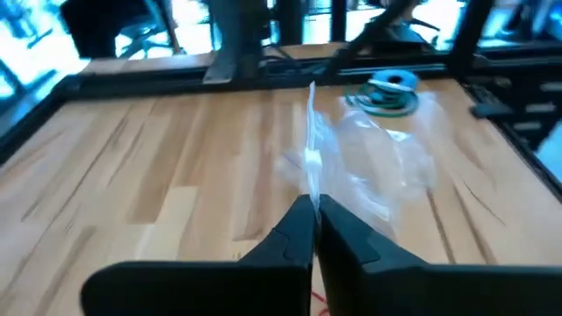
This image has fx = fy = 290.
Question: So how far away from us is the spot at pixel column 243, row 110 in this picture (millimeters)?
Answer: about 478 mm

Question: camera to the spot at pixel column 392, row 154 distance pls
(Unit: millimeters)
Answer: about 365 mm

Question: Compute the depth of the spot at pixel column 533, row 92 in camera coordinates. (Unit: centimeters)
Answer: about 50.2 cm

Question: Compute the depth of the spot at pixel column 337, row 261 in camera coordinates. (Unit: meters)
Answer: about 0.071 m

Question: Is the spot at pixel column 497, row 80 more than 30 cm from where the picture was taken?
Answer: yep

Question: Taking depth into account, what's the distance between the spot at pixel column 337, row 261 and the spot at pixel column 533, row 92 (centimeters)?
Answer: about 62.8 cm

